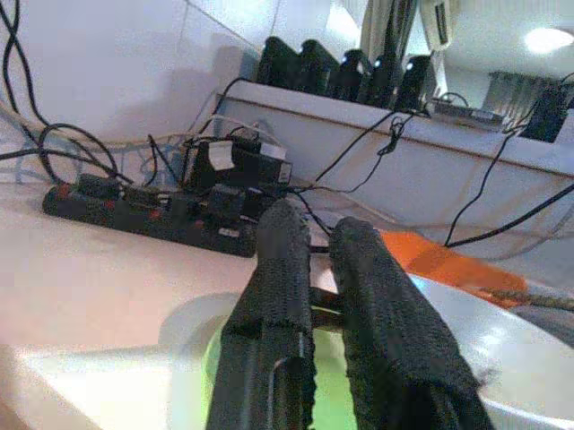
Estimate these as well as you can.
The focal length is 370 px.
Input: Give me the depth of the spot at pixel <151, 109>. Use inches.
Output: ~24.0 inches.
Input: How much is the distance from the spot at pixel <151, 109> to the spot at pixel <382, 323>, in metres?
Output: ~0.634 metres.
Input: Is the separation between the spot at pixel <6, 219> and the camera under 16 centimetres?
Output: Nope.
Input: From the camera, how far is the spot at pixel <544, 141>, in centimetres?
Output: ~56.2 centimetres.
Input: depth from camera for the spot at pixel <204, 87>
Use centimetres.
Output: ~71.1 centimetres.
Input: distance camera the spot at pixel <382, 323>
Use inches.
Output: ~2.4 inches.
